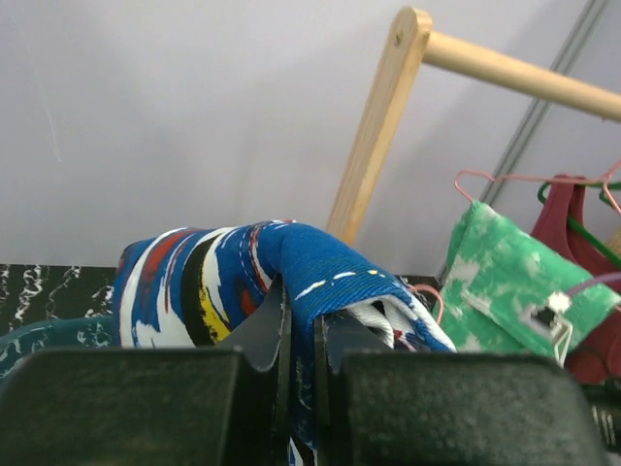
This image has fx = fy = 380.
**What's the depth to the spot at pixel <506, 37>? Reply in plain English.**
Along the camera's viewing axis, the spot at pixel <506, 37> is 76 centimeters out.

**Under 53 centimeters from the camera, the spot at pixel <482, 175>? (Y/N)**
N

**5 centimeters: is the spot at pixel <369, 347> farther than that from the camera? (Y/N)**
Y

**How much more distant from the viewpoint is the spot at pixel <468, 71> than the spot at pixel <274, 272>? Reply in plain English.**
Behind the spot at pixel <274, 272>, at a greater camera distance, sits the spot at pixel <468, 71>, by 23 centimeters.

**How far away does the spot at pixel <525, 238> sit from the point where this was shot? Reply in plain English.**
The spot at pixel <525, 238> is at a depth of 58 centimeters.

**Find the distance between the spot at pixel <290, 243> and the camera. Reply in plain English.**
Seen from the camera, the spot at pixel <290, 243> lies at a depth of 13 centimeters.

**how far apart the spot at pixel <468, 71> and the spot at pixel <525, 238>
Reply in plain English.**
The distance of the spot at pixel <468, 71> from the spot at pixel <525, 238> is about 32 centimeters.

